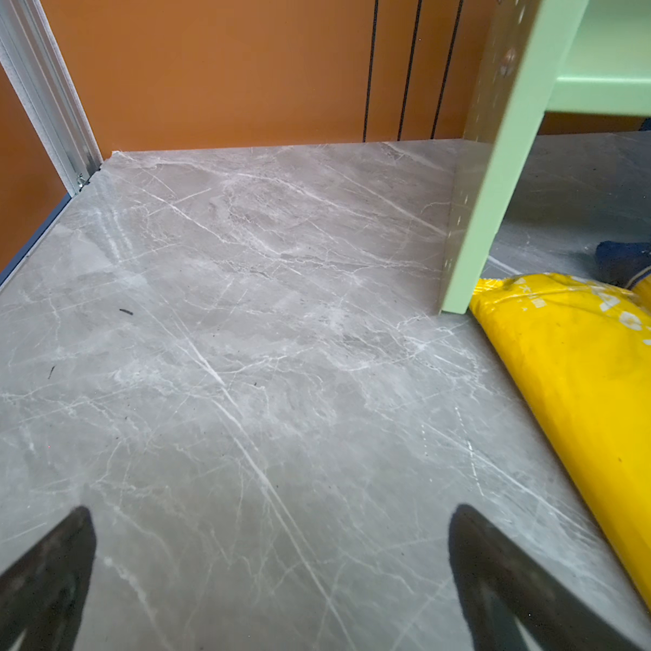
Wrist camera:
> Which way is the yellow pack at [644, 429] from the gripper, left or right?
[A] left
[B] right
[B]
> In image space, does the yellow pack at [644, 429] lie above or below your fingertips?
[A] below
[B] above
[B]
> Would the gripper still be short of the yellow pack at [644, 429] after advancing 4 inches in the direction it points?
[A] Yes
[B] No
[B]
